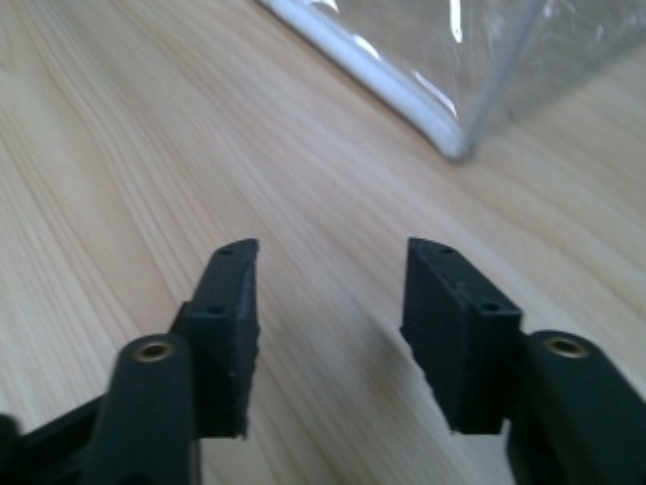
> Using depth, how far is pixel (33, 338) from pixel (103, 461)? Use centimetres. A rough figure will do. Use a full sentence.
The straight-line distance between pixel (33, 338) and pixel (103, 461) is 8 cm.
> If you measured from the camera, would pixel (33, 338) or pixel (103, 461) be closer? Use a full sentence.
Of pixel (33, 338) and pixel (103, 461), the one in front from the camera's view is pixel (103, 461).
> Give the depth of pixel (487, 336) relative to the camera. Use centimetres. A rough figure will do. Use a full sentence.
From the viewpoint of this photo, pixel (487, 336) is 7 cm away.
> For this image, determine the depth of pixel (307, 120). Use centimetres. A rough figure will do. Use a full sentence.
The depth of pixel (307, 120) is 15 cm.
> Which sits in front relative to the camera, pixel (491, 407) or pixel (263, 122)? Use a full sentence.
From the camera's viewpoint, the closer of pixel (491, 407) and pixel (263, 122) is pixel (491, 407).
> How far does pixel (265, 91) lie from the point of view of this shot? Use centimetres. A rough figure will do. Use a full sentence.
Seen from the camera, pixel (265, 91) lies at a depth of 16 cm.
